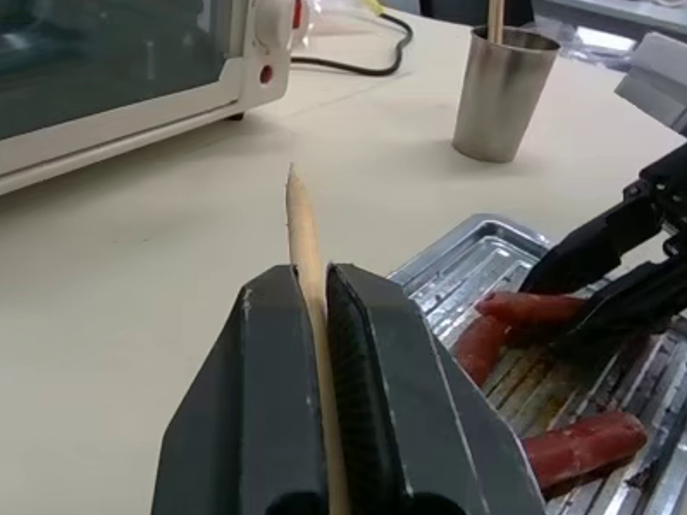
What is the distance between the camera and point (649,57)?
Answer:
0.28 m
Check whether point (448,166) lies at a greater depth than point (682,212). Write 1 for yes and 0 for no.
Answer:
1
Quick one: depth of point (129,119)?
Answer:
0.39 m
Where along the depth axis is point (284,35), counting from the camera?
Answer:
0.45 m
Find the distance between point (267,372) and the camera.
Answer:
0.07 m
depth of point (563,371)
Answer:
0.31 m
